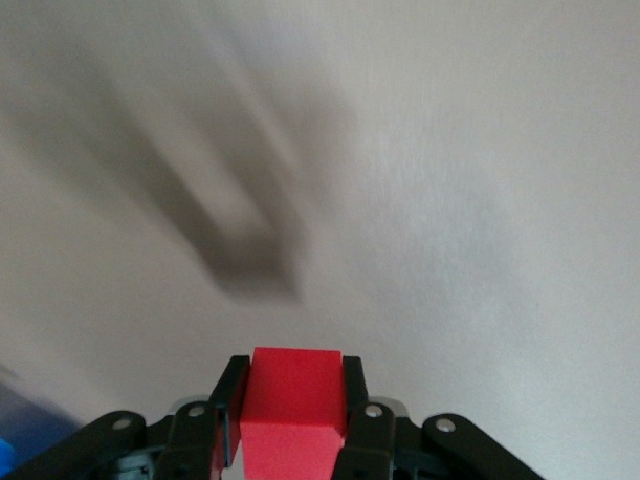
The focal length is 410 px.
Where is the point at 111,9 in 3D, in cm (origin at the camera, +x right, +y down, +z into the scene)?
(-7.3, -8.0, 14.1)

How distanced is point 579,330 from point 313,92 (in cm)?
19.0

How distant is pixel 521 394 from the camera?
244 mm

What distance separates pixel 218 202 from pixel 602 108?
159mm

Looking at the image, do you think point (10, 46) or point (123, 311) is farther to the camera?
point (123, 311)

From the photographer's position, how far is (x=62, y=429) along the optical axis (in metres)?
0.24

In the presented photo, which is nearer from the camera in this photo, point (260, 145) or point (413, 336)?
point (260, 145)

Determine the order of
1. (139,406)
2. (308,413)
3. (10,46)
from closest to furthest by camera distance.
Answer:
1. (308,413)
2. (10,46)
3. (139,406)

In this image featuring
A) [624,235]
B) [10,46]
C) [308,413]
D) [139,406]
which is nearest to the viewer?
[308,413]

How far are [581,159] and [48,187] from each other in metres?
0.22

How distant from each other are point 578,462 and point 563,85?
0.841 ft

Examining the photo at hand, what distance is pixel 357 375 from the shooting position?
14.3cm

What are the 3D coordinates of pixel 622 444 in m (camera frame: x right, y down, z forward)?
(0.201, 0.136, 0.266)

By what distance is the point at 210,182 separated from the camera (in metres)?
0.17

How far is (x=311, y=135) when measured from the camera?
162 mm

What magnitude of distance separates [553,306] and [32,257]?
10.16 inches

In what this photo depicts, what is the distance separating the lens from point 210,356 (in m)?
0.22

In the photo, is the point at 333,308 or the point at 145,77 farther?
the point at 333,308

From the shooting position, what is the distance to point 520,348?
0.739 ft

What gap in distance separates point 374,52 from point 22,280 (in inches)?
7.51

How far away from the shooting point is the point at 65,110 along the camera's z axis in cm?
15.7

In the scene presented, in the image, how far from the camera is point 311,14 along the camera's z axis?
0.465 ft

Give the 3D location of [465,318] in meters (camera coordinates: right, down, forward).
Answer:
(0.077, 0.041, 0.212)
